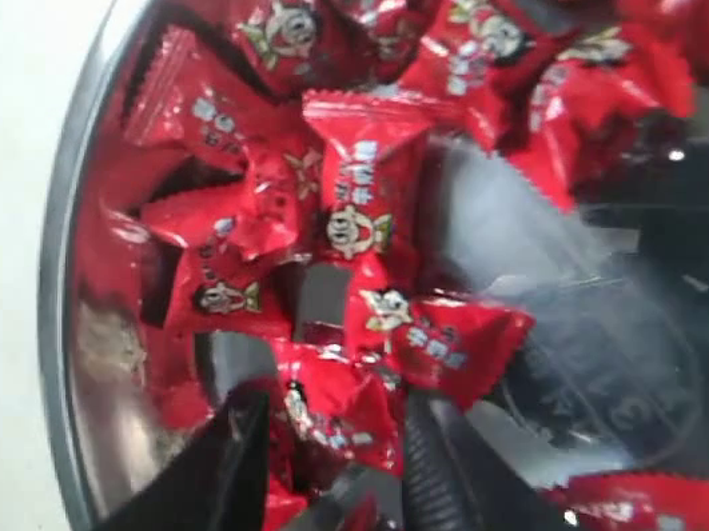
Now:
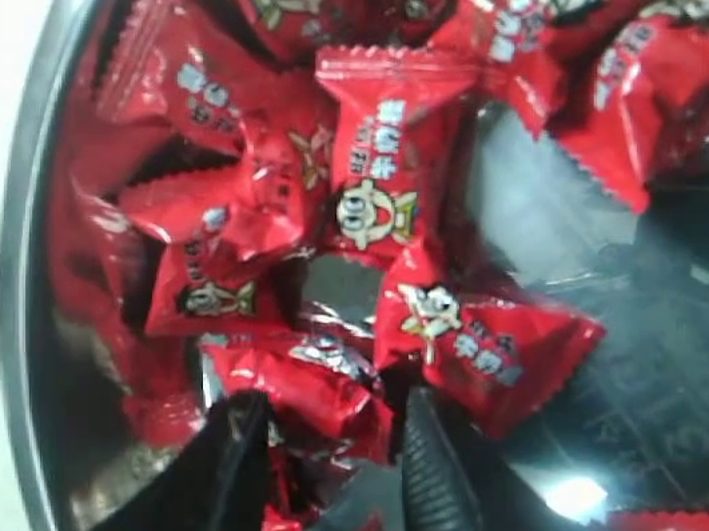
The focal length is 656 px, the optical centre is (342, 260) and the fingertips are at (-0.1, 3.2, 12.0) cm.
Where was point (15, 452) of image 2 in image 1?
[51, 442]
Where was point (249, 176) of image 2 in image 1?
[251, 190]
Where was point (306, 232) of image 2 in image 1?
[300, 237]
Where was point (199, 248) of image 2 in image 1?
[211, 252]
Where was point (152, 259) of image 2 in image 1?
[169, 264]
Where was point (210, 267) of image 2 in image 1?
[220, 268]
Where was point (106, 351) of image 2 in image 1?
[129, 347]
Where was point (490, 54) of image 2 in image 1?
[448, 89]
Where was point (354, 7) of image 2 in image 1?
[337, 51]
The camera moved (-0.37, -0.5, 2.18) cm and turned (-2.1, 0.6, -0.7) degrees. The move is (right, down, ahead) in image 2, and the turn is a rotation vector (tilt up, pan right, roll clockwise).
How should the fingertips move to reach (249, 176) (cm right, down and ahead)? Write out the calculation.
Match in image 1: (251, 190)
Lens distortion: small, but the point shifts too little to triangulate reliably
Estimated depth ≈ 12.0 cm
Right of the camera = (x - centre x) × depth / focal length = (249 - 342) × 12.0 / 656 = -1.7 cm
Down from the camera = (y - centre y) × depth / focal length = (176 - 260) × 12.0 / 656 = -1.5 cm
Offset = (right, down, depth) - fingertips = (-1.7, -1.5, 12.0) - (-0.1, 3.2, 12.0) = (-1.6, -4.7, 0.0) cm
If I closed now, would that point be between the fingertips? no
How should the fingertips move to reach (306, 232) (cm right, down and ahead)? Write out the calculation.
Match in image 1: (300, 237)
Lens distortion: small
Corrected for the turn = (300, 237) rotated by (2.1, -0.6, 0.7) degrees = (293, 212)
Shift in y = 212 - 232 = -20 px
Pixels from centre = 212 - 260 = -48 px
Depth = (focal length × move down - pixels from centre × move ahead) / shift = (656 × (-0.5) - (-48) × 2.18) / (-20) = (-328 - (-104.64)) / (-20) = -223.36 / (-20) = 11.2 cm
Right of the camera = (x - centre x) × depth / focal length = (306 - 342) × 11.2 / 656 = -0.6 cm
Down from the camera = (y - centre y) × depth / focal length = (232 - 260) × 11.2 / 656 = -0.5 cm
Offset = (right, down, depth) - fingertips = (-0.6, -0.5, 11.2) - (-0.1, 3.2, 12.0) = (-0.5, -3.7, -0.8) cm
If I closed now, would that point be between the fingertips? no
